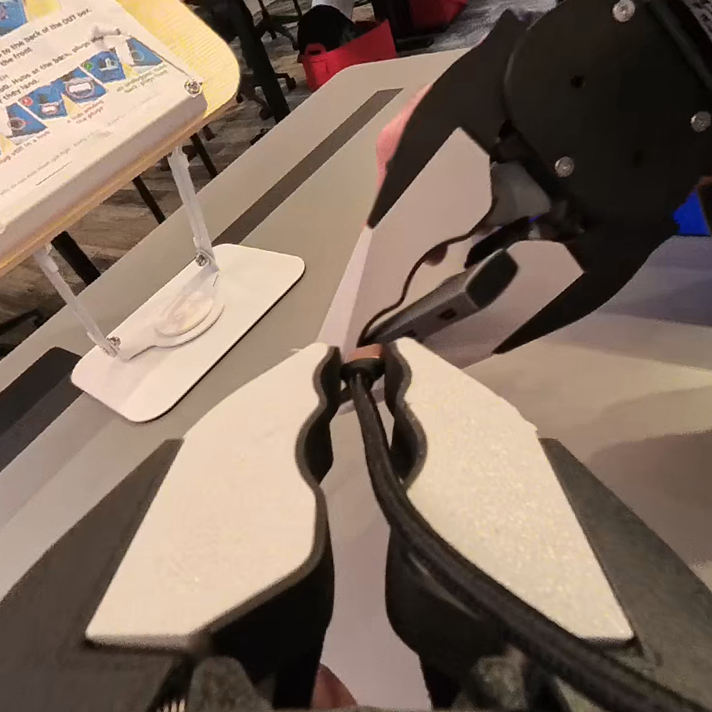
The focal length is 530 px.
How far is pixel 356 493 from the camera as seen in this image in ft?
1.06

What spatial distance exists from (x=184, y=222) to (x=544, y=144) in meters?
0.64

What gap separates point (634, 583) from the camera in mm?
67

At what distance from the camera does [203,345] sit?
0.49m

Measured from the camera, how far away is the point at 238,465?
0.285ft

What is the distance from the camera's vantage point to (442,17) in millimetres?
3243

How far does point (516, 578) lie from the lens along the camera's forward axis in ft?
0.22

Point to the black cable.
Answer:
[431, 549]

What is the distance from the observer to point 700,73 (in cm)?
15.9

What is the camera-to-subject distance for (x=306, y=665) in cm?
25.5

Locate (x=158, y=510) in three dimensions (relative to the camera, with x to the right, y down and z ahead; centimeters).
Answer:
(-3.0, 2.4, 7.8)

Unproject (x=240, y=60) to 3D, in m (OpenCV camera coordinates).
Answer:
(-0.868, -2.200, 4.133)

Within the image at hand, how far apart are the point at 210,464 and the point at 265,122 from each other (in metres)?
3.41
